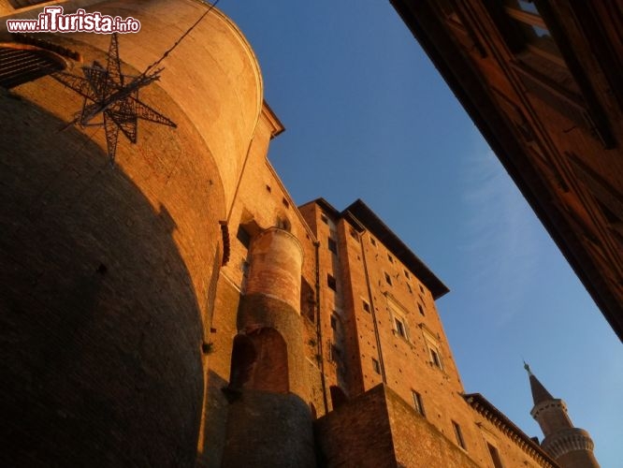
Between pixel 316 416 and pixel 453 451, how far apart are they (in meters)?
2.82

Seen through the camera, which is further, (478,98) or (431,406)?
(431,406)

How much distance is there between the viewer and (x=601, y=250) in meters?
8.77

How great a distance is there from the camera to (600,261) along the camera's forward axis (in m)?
9.48

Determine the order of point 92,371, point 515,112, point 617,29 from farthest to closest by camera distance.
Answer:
1. point 515,112
2. point 92,371
3. point 617,29

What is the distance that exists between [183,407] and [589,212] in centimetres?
606

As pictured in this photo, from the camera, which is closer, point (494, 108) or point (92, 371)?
point (92, 371)

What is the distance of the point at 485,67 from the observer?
7.91 m

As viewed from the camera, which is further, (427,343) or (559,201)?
(427,343)

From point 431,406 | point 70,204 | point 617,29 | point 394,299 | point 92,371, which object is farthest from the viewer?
point 394,299

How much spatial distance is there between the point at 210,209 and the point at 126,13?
496 centimetres

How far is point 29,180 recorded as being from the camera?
5.50 m

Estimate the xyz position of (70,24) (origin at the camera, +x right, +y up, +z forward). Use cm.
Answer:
(-420, 364, 934)

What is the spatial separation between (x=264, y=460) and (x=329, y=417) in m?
2.04

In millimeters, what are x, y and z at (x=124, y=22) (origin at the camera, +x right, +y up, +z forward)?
(-3540, 4001, 10172)

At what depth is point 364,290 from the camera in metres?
18.1

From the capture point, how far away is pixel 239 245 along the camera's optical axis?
512 inches

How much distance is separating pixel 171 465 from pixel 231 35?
1015 centimetres

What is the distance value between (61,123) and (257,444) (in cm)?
575

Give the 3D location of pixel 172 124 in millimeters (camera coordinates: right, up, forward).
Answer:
(-1988, 1573, 7676)

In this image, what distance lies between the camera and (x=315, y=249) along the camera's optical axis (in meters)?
17.5

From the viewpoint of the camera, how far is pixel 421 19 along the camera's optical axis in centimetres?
803

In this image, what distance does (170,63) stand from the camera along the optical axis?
31.7ft
